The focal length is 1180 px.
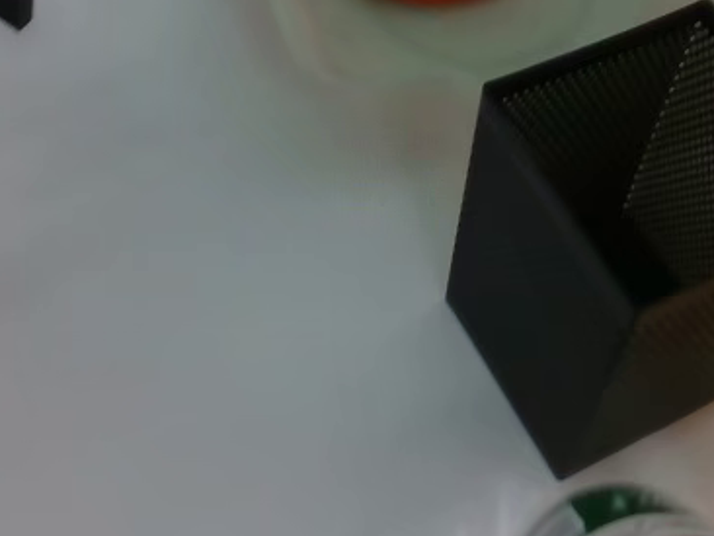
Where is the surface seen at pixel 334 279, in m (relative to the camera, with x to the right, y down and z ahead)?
(-0.007, 0.004, 0.389)

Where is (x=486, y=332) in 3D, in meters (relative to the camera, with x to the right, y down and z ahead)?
(0.040, 0.020, 0.360)

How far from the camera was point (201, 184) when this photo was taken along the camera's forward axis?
407 millimetres

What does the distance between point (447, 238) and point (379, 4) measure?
101 mm

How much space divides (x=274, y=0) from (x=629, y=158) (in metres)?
0.126

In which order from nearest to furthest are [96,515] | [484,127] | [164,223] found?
[484,127] → [96,515] → [164,223]

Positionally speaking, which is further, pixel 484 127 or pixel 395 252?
pixel 395 252

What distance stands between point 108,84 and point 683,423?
0.756 feet

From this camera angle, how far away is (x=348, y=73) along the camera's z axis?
43.0 cm

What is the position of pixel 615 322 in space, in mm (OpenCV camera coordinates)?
(60, 13, 273)

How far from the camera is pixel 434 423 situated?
365 mm

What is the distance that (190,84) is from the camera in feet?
1.407

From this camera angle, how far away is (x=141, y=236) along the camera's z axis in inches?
15.60

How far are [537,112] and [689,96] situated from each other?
0.051m

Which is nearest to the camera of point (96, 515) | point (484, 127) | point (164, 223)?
point (484, 127)

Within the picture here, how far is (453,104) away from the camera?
0.426m

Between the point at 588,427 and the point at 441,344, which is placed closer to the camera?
the point at 588,427

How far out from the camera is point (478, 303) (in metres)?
0.355

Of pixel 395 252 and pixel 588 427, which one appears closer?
pixel 588 427

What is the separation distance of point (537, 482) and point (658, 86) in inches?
4.85

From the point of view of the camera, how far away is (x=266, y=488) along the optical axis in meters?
0.354

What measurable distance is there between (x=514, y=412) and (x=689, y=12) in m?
0.134

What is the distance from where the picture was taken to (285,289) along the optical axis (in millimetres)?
387
